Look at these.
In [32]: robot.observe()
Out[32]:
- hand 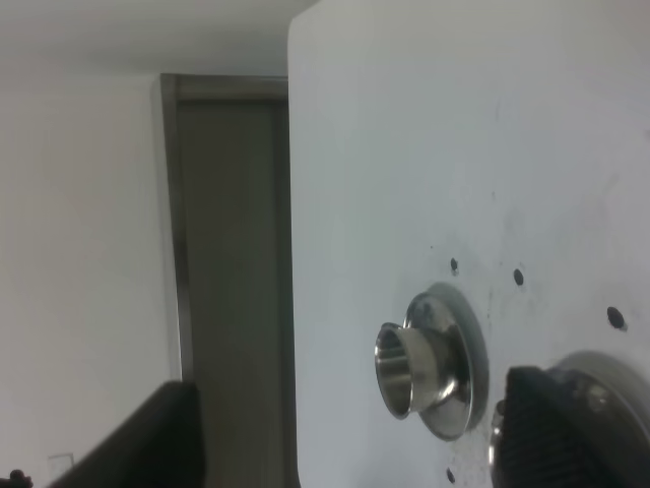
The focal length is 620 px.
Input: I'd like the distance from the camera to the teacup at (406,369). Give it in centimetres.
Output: roughly 38.1 cm
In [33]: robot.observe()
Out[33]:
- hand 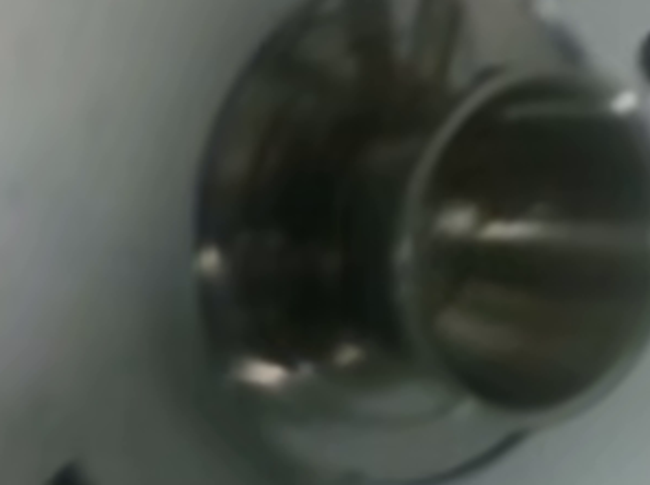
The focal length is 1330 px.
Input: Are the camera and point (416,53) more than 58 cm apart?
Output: no
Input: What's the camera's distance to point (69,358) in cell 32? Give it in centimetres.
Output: roughly 156.1 cm
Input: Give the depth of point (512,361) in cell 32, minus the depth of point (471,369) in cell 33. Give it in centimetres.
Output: 10.6 cm
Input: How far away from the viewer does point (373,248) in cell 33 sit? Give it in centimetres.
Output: roughly 20.3 cm
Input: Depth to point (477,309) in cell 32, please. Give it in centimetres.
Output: roughly 35.5 cm
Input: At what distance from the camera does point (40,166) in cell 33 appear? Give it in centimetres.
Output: roughly 20.2 cm
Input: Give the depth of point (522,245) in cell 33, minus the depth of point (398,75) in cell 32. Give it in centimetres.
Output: -19.9 cm
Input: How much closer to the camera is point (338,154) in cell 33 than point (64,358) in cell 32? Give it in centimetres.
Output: 133.0 cm
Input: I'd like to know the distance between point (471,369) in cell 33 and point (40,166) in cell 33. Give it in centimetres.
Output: roughly 7.5 cm
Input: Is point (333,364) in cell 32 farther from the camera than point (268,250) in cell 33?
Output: yes
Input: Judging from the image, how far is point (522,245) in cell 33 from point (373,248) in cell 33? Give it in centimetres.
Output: roughly 4.2 cm
